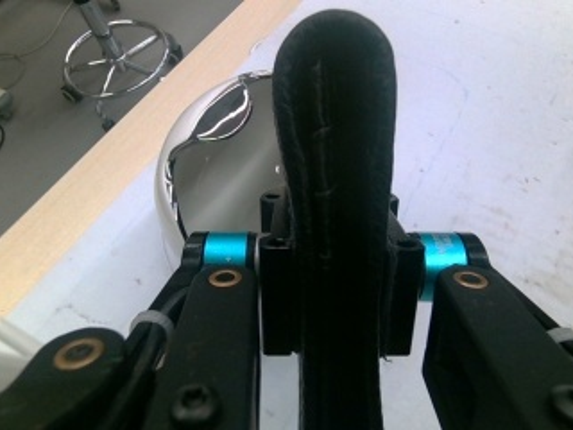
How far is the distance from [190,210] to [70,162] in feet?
3.68

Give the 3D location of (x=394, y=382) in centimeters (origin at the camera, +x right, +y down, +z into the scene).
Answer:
(6.8, 10.5, 24.2)

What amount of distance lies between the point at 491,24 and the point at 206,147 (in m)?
0.33

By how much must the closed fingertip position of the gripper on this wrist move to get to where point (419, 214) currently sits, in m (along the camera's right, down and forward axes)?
(0.090, -0.008, 0.179)

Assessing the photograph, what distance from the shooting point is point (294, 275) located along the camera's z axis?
0.09m

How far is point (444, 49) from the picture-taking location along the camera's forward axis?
0.37 m

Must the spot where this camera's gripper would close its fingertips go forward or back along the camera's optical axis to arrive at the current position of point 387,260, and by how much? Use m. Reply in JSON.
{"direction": "back", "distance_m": 0.028}

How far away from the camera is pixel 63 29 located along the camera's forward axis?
4.730 ft

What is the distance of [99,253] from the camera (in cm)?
29.6

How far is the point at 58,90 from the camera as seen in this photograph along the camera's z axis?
1.30 metres

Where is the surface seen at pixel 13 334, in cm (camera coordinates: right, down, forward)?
(-19.3, 8.4, 27.6)

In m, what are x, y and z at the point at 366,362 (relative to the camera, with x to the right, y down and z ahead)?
(0.018, 0.033, 0.085)

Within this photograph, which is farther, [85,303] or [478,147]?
[478,147]

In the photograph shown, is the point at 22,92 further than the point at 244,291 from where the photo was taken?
Yes

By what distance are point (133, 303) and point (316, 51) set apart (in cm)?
24.8

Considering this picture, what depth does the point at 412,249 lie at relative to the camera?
86 mm

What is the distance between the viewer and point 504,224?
11.14 inches

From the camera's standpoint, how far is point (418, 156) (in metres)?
0.32

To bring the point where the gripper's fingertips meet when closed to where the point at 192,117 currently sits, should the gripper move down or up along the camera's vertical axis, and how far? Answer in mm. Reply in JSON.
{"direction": "up", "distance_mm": 57}

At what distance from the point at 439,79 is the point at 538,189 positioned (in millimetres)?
130

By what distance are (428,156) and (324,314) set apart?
0.26m

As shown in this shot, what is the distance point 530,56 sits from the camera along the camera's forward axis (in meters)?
0.35

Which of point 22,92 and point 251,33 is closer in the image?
point 251,33

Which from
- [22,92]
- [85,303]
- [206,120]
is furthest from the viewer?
[22,92]

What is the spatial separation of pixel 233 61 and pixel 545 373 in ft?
1.30

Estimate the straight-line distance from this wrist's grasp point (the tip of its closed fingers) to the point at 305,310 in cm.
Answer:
3.1

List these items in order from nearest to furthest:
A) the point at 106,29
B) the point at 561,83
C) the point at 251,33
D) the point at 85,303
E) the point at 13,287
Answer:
the point at 85,303 → the point at 13,287 → the point at 561,83 → the point at 251,33 → the point at 106,29
